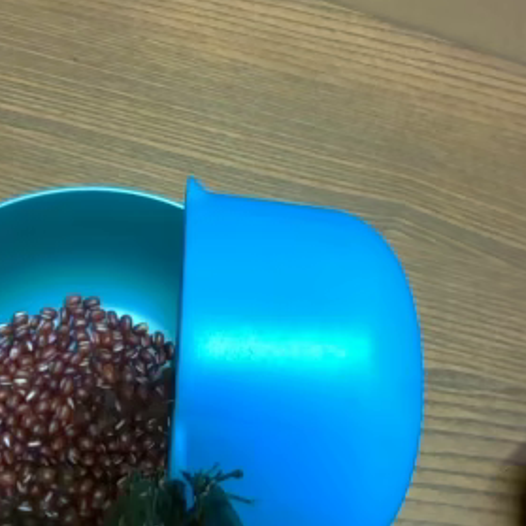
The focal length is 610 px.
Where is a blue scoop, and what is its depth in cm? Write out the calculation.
Position in the image: (300, 370)
Edge pixels: (177, 371), (420, 386)
Size in pixels = √((420 − 177)² + (386 − 371)²) = 243 px
Real size ≈ 4.4 cm
Distance = focal length × real size / size in pixels = 610 × 4.4 / 243 = 11.0 cm
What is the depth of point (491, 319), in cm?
37.2
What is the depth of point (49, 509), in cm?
23.8
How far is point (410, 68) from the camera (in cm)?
43.1
